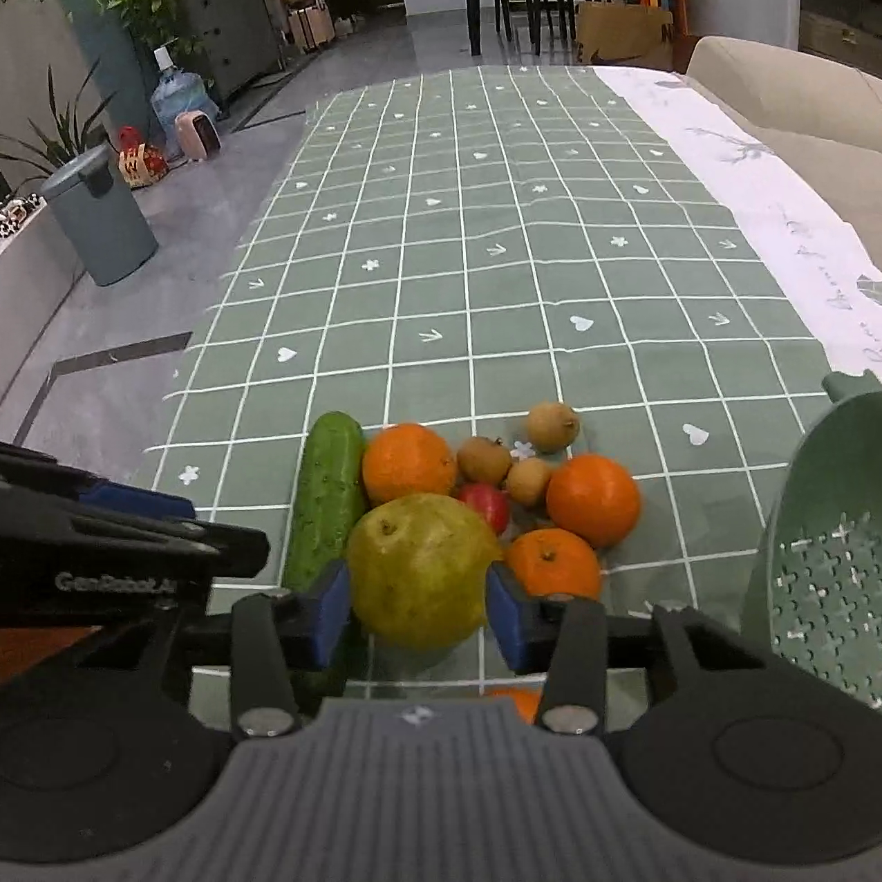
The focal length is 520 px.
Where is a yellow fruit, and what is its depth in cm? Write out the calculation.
Pixel: (421, 556)
Edge pixels: (398, 645), (440, 495)
Apparent size = sqrt((440 - 398)^2 + (645 - 495)^2) = 156 px
Actual size: about 5.7 cm
Depth = focal length * actual size / apparent size = 520 * 5.7 / 156 = 19.0 cm
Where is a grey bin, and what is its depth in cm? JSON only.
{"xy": [99, 216], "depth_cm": 116.7}
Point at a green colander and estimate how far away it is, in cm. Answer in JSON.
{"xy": [855, 512], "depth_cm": 19.7}
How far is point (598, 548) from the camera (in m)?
0.216
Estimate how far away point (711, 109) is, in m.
0.542
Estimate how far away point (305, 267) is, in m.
0.406
